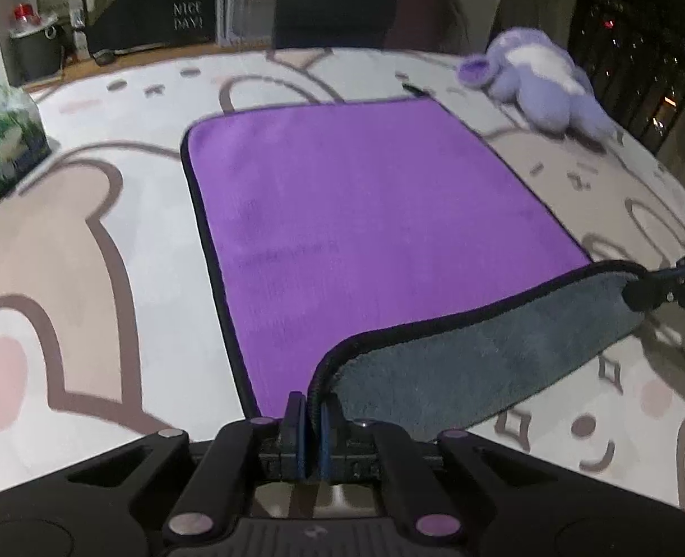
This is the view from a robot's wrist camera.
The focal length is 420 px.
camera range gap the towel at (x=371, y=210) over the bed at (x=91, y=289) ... 7.5 centimeters
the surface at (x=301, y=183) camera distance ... 30.7 centimeters
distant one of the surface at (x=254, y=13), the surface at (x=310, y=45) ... The surface at (x=254, y=13)
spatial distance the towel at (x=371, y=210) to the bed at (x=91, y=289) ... 19.7 centimeters
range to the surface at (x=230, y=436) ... 9.3 centimeters
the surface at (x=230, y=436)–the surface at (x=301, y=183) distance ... 24.0 centimeters
